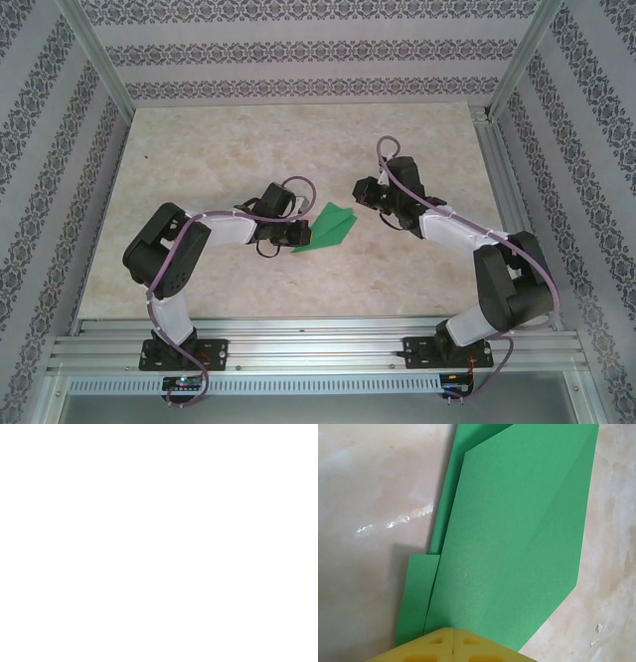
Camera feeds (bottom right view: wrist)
the paper at (516, 523) ahead of fingertips along the gripper's pointing direction (mm): 28
the paper at (516, 523) lateral position vs fingertips (mm): 27 right
TCP vertical move in camera frame for the paper at (516, 523): up
